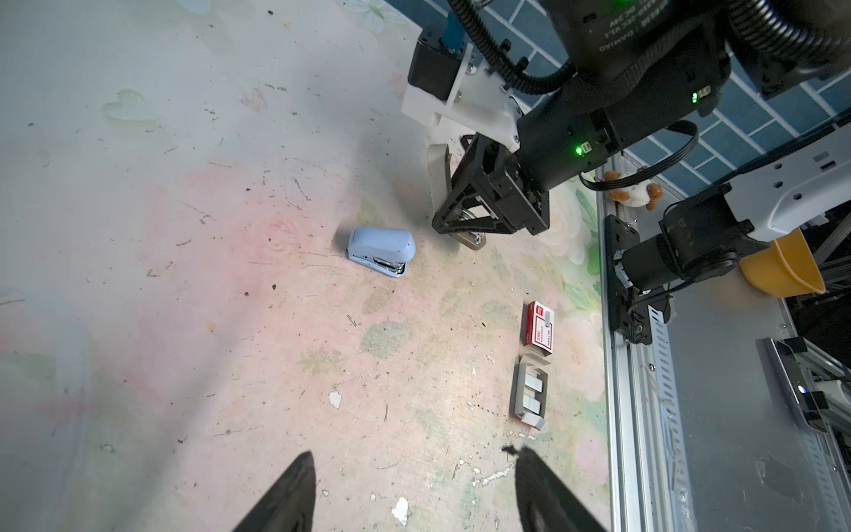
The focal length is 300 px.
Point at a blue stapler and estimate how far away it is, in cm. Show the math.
Location: (379, 248)
Opposite edges: (351, 233), (411, 259)
Span in the image = sqrt((411 - 351)^2 + (259 - 233)^2) = 65 px
Physical span: about 5.8 cm
Distance from the camera = focal length * physical span / span in the image = 300 * 5.8 / 65 = 26.8 cm
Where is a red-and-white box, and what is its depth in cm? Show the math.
Location: (539, 316)
Opposite edges: (538, 346), (542, 304)
Span in the image = sqrt((542 - 538)^2 + (346 - 304)^2) = 42 px
Physical span: about 4.6 cm
Distance from the camera = focal length * physical span / span in the image = 300 * 4.6 / 42 = 32.9 cm
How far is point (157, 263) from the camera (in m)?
0.22
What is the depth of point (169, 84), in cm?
27.7
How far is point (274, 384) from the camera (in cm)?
22.7
